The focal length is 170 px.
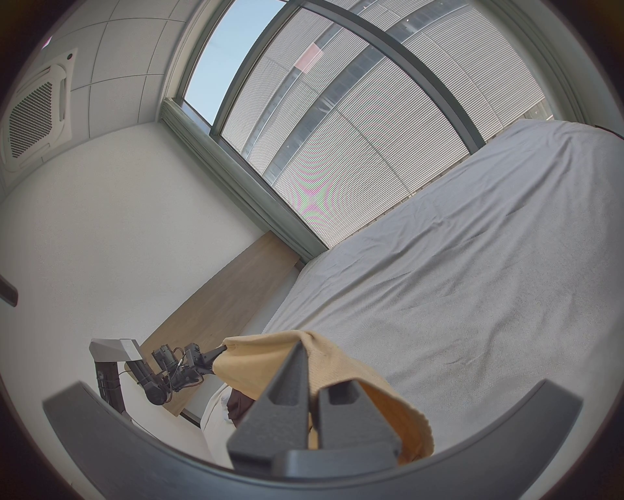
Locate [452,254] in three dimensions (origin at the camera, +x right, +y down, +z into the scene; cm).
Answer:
(38.0, 1.1, 36.9)

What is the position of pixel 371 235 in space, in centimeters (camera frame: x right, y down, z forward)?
(35.5, -8.7, 96.2)

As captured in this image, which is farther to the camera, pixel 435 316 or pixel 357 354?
pixel 357 354

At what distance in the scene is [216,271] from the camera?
1.128m

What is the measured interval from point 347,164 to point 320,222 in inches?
21.14

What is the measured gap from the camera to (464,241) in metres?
0.361

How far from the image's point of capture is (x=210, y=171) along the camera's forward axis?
1399 mm

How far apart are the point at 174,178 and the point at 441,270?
193.6cm

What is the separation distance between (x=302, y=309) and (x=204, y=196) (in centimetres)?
132.1

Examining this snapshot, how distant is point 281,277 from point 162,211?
111.3cm

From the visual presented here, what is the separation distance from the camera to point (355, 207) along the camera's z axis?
1.277 metres

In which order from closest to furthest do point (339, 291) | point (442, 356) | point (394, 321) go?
point (442, 356)
point (394, 321)
point (339, 291)

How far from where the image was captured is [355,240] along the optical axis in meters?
1.107

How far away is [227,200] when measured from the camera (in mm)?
1511

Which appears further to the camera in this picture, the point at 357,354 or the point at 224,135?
the point at 224,135

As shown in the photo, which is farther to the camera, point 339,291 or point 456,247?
point 339,291

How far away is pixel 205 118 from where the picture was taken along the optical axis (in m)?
1.355

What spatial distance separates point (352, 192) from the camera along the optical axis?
4.023 ft

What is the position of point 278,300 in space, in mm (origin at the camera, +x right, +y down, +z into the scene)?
(-261, 395, 1284)

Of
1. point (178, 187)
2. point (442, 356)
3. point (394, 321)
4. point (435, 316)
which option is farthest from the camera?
point (178, 187)

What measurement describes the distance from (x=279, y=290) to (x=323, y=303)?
28.33 inches

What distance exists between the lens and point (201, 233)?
3.895 ft

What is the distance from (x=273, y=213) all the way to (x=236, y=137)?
0.865 metres
